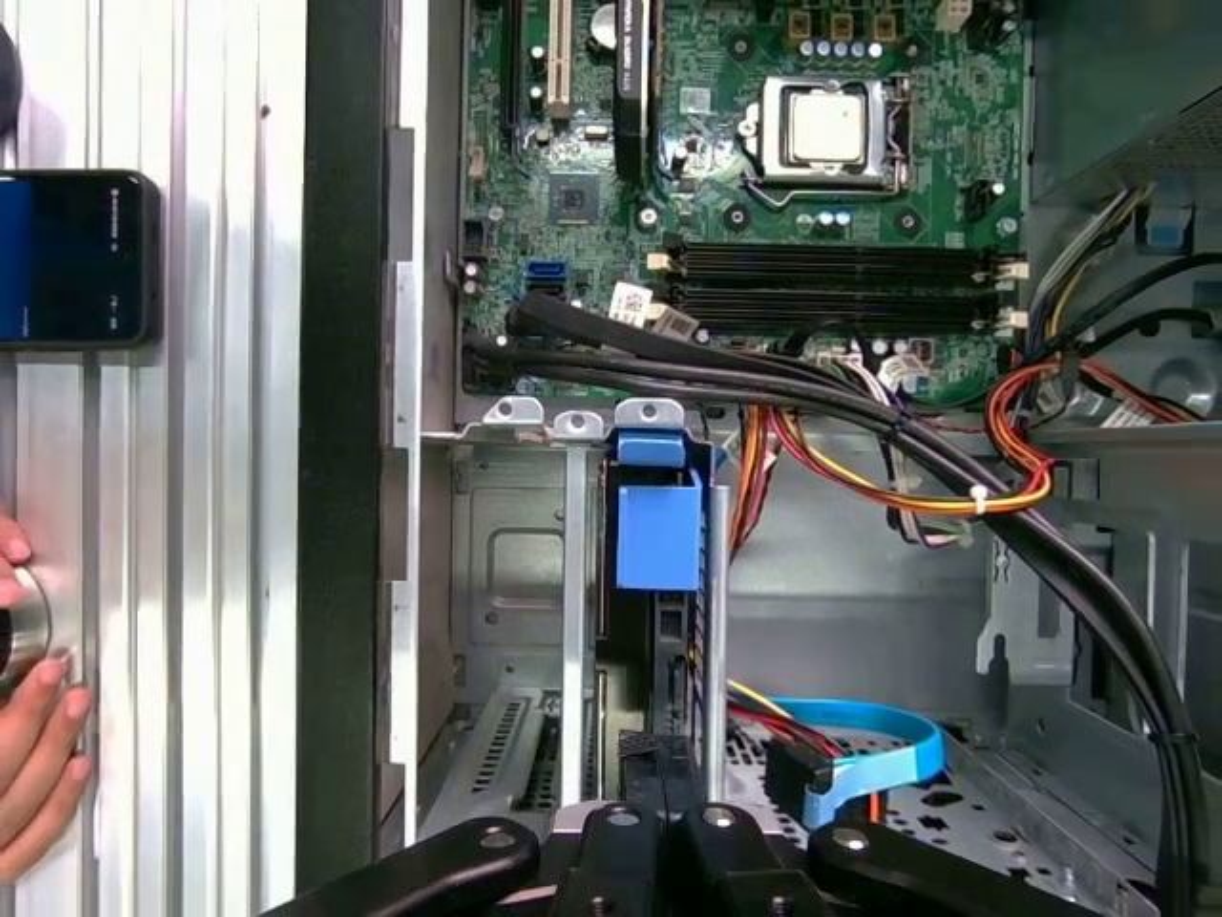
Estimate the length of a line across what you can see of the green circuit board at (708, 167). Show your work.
True span ≈ 24.1 cm
Endpoints: (466, 167), (1020, 167)
Span in pixels = 1020 − 466 = 554 px
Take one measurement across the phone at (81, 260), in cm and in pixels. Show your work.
True span ≈ 7.9 cm
Endpoints: (81, 170), (81, 348)
Span in pixels = 348 − 170 = 178 px
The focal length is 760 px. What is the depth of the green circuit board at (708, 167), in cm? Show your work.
Depth = focal length × true span / span in pixels = 760 × 24.1 / 554 = 33.1 cm
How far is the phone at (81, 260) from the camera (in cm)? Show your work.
Depth = focal length × true span / span in pixels = 760 × 7.9 / 178 = 33.7 cm
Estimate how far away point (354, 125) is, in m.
0.17
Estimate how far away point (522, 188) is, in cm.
32.6
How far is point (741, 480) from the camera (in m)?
0.27
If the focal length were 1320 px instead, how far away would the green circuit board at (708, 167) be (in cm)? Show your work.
Depth = focal length × true span / span in pixels = 1320 × 24.1 / 554 = 57.4 cm
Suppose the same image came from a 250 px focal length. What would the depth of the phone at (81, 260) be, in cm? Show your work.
Depth = focal length × true span / span in pixels = 250 × 7.9 / 178 = 11.1 cm
